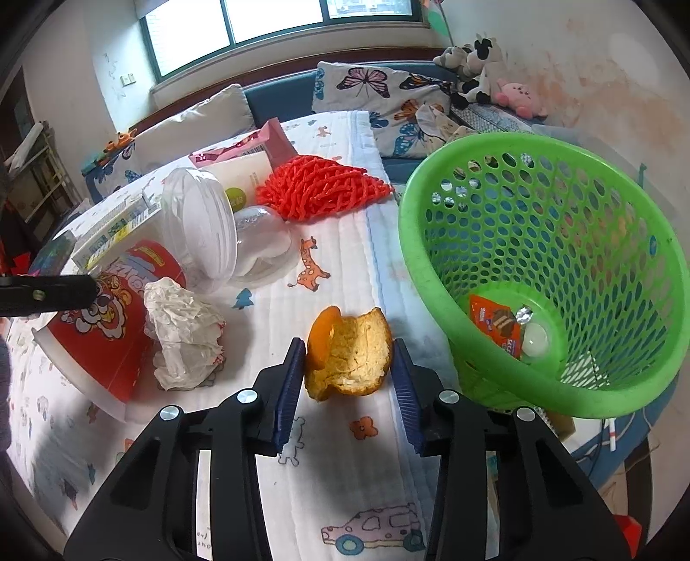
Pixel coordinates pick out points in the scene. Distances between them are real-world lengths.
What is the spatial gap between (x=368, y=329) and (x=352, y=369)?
20mm

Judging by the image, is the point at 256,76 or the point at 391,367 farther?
the point at 256,76

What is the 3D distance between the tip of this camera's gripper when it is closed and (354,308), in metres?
0.034

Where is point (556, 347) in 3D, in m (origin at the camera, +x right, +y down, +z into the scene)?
(0.299, 0.098, 0.283)

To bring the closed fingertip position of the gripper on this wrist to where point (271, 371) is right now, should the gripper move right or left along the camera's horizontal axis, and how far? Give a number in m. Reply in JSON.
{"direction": "left", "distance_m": 0.030}

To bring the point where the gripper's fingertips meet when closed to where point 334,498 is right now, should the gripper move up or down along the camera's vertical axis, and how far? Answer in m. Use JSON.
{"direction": "down", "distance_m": 0.064}

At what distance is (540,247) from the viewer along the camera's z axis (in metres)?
0.283

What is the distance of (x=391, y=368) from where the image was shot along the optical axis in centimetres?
11.3

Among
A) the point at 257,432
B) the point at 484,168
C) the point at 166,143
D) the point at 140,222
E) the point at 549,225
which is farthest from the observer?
the point at 166,143

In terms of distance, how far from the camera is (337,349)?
0.118 metres

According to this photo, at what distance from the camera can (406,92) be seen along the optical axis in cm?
87.3

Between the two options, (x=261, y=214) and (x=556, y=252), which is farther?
(x=556, y=252)

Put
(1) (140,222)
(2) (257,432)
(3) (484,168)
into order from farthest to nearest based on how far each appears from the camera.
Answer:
(3) (484,168)
(1) (140,222)
(2) (257,432)

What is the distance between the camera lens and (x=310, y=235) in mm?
206

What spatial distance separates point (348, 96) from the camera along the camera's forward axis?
0.886m

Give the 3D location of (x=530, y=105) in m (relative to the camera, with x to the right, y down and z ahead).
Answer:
(0.679, -0.641, 0.650)

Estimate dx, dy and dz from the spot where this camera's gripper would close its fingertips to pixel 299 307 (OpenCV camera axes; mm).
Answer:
(-31, -18, 34)

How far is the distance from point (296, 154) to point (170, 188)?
13.5 centimetres

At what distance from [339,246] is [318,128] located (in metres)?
0.301

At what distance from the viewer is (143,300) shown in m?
0.128

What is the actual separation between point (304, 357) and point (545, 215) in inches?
12.26

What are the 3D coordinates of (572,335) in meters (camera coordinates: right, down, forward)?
(0.308, 0.077, 0.259)

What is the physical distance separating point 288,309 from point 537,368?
0.328 meters

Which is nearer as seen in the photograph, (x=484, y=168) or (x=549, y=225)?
(x=484, y=168)

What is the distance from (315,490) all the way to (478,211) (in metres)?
0.293

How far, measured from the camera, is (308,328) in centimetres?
15.3

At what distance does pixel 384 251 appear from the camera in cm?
18.2
